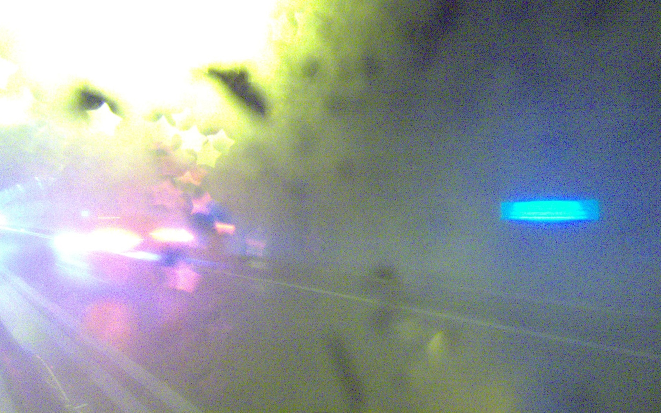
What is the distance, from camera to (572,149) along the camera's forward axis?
5.22 meters

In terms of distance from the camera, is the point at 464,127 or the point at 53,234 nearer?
the point at 464,127

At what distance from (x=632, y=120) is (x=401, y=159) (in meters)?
3.56

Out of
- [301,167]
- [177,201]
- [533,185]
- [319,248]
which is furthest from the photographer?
[177,201]

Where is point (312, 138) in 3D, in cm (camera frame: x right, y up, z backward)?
(-31, 163, -862)

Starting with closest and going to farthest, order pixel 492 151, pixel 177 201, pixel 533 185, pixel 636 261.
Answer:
pixel 636 261 < pixel 533 185 < pixel 492 151 < pixel 177 201

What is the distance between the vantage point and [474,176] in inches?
243

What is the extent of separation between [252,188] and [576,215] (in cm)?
799

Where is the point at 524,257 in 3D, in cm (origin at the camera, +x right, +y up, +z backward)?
(321, -83, -554)

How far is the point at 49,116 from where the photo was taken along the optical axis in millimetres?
12229

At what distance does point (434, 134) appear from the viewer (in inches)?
259

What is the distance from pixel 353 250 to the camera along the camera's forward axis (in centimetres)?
774

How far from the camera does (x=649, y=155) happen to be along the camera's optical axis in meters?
4.68

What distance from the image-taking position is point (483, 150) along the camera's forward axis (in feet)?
19.7

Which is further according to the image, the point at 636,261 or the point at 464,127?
the point at 464,127

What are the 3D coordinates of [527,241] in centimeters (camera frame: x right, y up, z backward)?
(325, -57, -552)

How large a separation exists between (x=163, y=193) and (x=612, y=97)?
577 inches

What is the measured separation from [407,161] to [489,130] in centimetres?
161

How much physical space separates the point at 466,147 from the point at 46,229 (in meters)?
33.9

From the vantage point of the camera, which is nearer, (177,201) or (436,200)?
(436,200)

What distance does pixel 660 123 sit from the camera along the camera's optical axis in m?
4.55

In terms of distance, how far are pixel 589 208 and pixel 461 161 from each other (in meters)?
2.03

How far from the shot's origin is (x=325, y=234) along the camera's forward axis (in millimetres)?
8361
